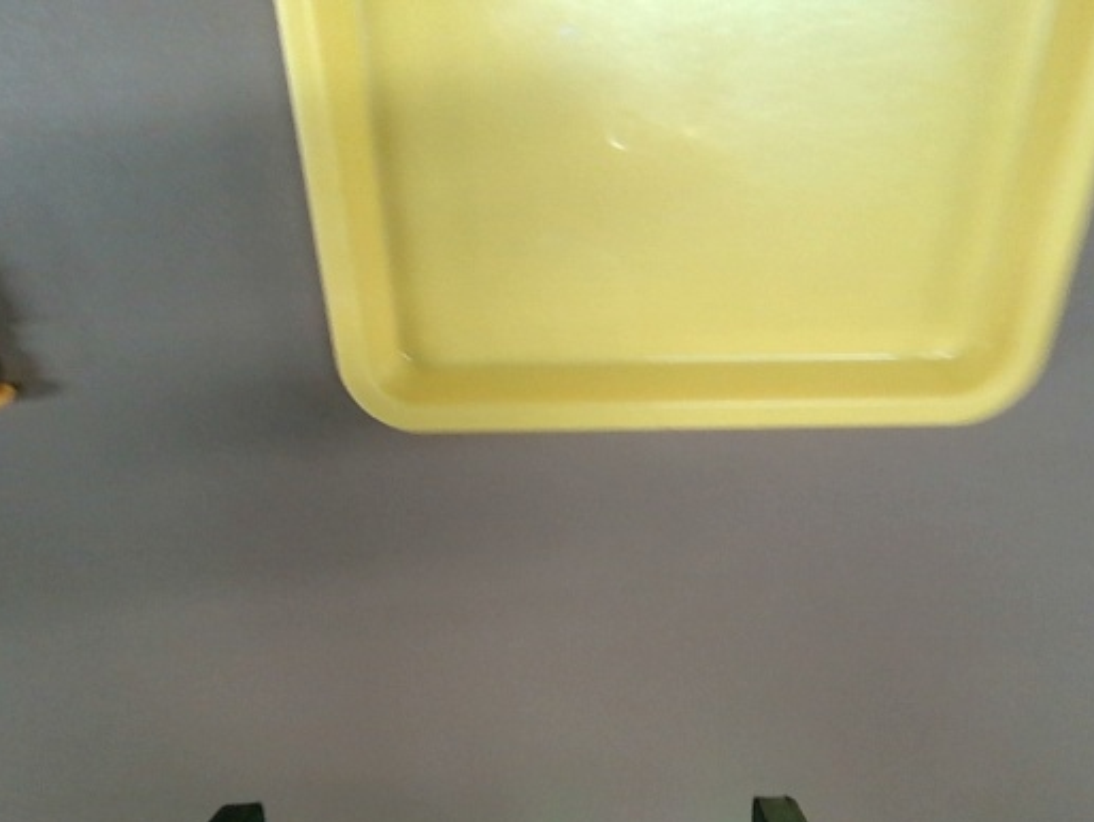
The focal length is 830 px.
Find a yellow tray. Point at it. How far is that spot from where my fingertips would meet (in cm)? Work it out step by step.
Where the fingertips would meet: at (510, 814), depth ≈ 16.4 cm
Yellow tray: at (699, 214), depth ≈ 37.7 cm
Ahead = object depth - fingertip depth = 37.7 - 16.4 = 21.3 cm
Right of the fingertips ≈ 7.2 cm
Down from the fingertips ≈ -19.8 cm
Total distance = √(ahead² + right² + down²) = √(21.3² + 7.2² + (-19.8)²) = 30.0 cm
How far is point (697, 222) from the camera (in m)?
0.379
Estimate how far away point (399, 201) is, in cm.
37.7
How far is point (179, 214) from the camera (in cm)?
38.2
